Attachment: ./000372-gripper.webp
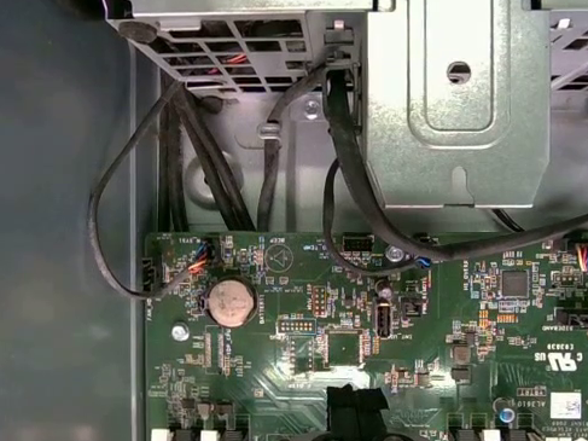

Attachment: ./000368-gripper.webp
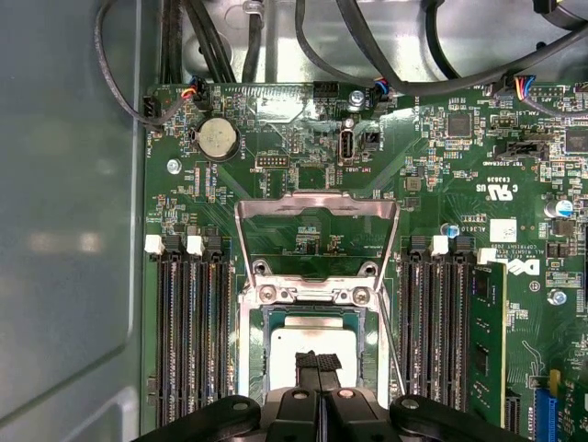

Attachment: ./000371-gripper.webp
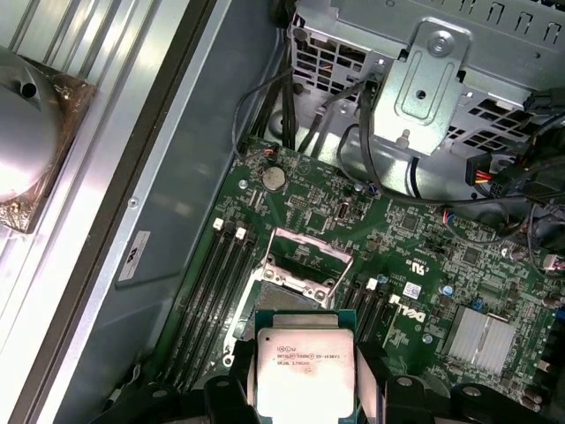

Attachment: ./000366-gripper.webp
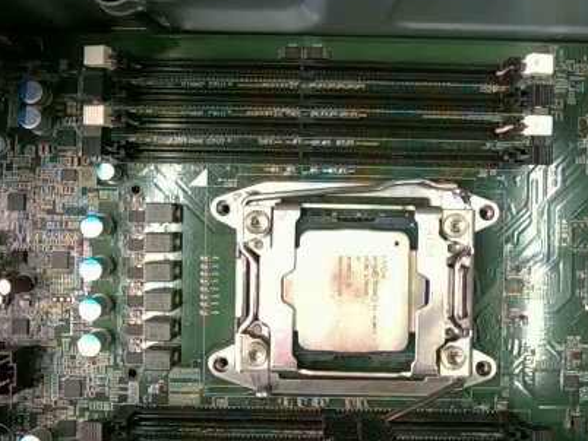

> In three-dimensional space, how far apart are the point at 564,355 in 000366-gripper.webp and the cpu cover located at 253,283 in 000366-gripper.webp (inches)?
4.5 in.
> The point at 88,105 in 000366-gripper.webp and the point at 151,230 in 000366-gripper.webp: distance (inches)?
1.9 in.
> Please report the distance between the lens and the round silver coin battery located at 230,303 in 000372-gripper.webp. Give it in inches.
8.1 in.
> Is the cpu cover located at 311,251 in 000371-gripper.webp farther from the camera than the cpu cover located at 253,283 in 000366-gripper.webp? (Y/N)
Y.
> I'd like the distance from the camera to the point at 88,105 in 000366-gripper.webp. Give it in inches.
7.6 in.
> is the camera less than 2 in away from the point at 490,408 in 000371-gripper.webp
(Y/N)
N.
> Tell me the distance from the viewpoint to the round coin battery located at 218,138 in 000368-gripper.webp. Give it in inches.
7.2 in.
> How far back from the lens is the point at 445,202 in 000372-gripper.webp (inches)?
4.9 in.
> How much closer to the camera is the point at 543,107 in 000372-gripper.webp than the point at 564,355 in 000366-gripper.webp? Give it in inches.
3.3 in.
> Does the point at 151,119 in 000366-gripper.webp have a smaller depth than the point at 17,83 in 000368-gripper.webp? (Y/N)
N.
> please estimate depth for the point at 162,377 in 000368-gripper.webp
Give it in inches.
7.4 in.
